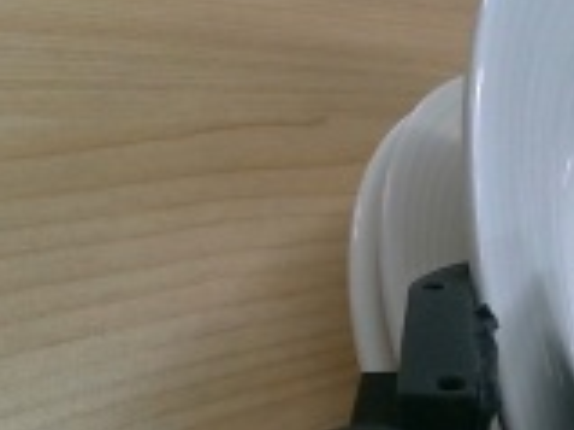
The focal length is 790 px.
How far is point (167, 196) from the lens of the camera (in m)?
0.197

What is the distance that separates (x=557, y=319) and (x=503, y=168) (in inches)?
0.87

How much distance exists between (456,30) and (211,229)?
0.590ft

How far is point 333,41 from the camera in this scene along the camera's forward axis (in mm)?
276

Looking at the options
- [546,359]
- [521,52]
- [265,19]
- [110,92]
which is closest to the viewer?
[546,359]

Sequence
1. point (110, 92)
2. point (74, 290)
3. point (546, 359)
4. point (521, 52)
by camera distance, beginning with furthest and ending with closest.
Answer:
point (110, 92) → point (74, 290) → point (521, 52) → point (546, 359)

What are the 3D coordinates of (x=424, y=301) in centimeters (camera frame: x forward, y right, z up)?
(9.2, 1.6, -1.0)

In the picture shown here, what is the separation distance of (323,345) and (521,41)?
0.308 feet

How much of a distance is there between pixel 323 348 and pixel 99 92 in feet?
0.271

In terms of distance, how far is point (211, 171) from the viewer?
209 mm

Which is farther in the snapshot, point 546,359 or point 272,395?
point 272,395

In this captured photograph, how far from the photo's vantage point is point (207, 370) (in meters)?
0.171

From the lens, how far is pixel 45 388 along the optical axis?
0.505 feet

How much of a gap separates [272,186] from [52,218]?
0.193 feet

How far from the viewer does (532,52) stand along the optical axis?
4.99 inches

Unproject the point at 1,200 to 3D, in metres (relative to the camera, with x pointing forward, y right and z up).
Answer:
(0.176, -0.056, 0.002)

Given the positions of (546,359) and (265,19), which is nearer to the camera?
(546,359)

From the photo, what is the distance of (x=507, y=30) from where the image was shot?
0.117m

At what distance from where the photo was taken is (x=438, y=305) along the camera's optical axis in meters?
0.091

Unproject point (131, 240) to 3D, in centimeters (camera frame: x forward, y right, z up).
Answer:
(18.4, -3.3, -0.6)

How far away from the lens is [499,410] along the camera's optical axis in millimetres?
84

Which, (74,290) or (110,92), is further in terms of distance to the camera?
(110,92)

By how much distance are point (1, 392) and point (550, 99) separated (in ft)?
0.359
